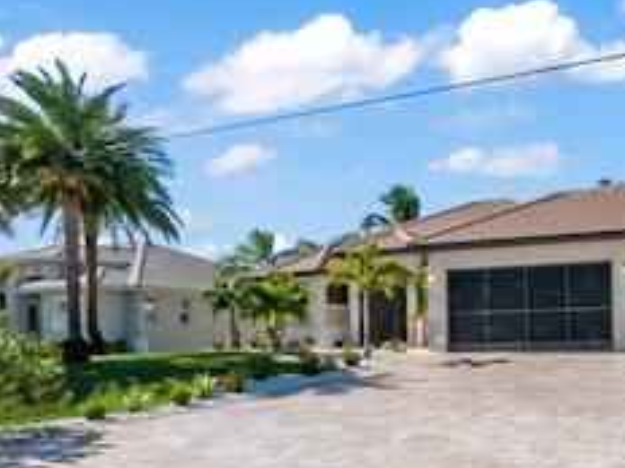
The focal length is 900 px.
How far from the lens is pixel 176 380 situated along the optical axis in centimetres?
2075

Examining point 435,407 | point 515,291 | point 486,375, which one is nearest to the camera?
point 435,407

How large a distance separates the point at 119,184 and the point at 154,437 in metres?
14.0

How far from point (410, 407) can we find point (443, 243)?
1281 cm

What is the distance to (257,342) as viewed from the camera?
3493 cm

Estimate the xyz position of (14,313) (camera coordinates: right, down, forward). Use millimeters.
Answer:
(-11969, 3452, 39500)

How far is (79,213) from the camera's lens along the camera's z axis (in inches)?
1091

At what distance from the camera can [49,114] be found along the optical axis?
1077 inches

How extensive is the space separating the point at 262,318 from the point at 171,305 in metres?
9.75

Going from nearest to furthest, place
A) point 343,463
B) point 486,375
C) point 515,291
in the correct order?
point 343,463 < point 486,375 < point 515,291

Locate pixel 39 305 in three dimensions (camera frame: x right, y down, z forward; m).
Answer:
(-10.86, 3.08, 38.93)

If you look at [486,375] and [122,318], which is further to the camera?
[122,318]

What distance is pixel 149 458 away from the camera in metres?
12.8

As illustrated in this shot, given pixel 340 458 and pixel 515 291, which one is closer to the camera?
pixel 340 458

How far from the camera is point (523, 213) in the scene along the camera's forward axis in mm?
29669

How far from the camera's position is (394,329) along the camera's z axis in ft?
110

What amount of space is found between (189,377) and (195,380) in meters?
2.15

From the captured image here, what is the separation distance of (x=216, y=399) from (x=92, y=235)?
11.0 meters

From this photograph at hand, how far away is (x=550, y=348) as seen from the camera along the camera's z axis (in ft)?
87.9

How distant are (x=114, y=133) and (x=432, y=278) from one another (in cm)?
1029

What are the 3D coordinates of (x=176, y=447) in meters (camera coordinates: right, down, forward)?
(-1.97, 3.18, 13.49)

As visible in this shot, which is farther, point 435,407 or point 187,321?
point 187,321

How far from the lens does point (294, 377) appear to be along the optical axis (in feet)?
71.7
